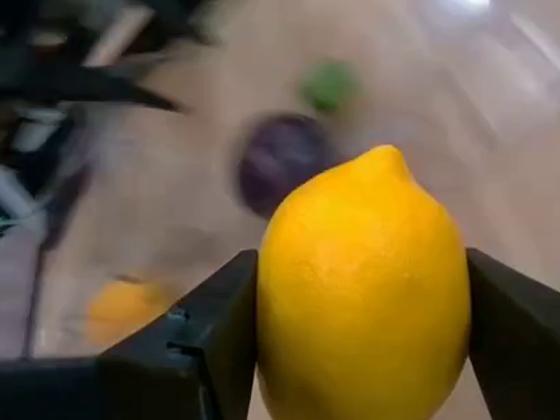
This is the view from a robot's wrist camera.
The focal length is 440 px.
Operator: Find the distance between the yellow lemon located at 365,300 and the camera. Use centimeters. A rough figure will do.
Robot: 8 cm
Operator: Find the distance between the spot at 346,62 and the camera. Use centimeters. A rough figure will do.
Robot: 32 cm
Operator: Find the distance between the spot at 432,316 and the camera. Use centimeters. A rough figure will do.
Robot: 8 cm
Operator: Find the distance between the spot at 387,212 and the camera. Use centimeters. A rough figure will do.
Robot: 9 cm
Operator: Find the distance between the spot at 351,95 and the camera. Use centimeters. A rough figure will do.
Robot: 31 cm
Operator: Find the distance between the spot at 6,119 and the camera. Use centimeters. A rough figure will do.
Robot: 22 cm
